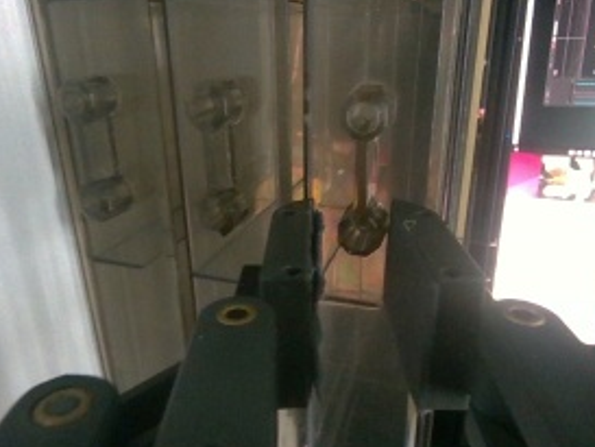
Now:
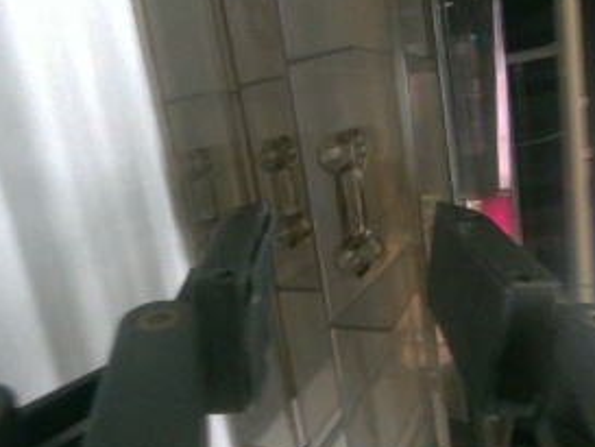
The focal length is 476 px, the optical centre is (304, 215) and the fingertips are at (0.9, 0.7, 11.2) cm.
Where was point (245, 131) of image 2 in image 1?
[167, 60]
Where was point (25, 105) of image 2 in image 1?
out of view
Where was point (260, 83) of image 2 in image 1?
out of view
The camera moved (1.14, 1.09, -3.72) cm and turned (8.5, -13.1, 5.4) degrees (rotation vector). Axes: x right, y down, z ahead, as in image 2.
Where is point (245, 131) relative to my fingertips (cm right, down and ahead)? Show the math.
Same point in image 1: (167, 60)
Lens distortion: small
Without the rotation = (167, 60) rotated by (-8.5, 13.1, -5.4) degrees = (272, 147)
Disparity in x = 272 - 245 = 27 px
Pixels from centre = 272 - 304 = -32 px
Depth = (focal length × move right - pixels from centre × move ahead) / disparity = (476 × 1.14 - (-32) × (-3.72)) / 27 = (542.64 - 119.04) / 27 = 423.6 / 27 = 15.7 cm
Right of the camera = (x - centre x) × depth / focal length = (245 - 304) × 15.7 / 476 = -1.9 cm
Down from the camera = (y - centre y) × depth / focal length = (131 - 215) × 15.7 / 476 = -2.8 cm
From the fingertips = (right, down, depth) - fingertips = (-1.9, -2.8, 15.7) - (0.9, 0.7, 11.2) = (-2.8, -3.5, 4.5) cm
Between the fingers? no
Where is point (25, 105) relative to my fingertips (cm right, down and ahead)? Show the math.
Same point in image 1: out of view, so can't triangulate
Estimated depth ≈ 13.5 cm
Right of the camera = (x - centre x) × depth / focal length = (25 - 304) × 13.5 / 476 = -7.9 cm
Down from the camera = (y - centre y) × depth / focal length = (105 - 215) × 13.5 / 476 = -3.1 cm
From the fingertips = (right, down, depth) - fingertips = (-7.9, -3.1, 13.5) - (0.9, 0.7, 11.2) = (-8.8, -3.8, 2.3) cm
Between the fingers? no
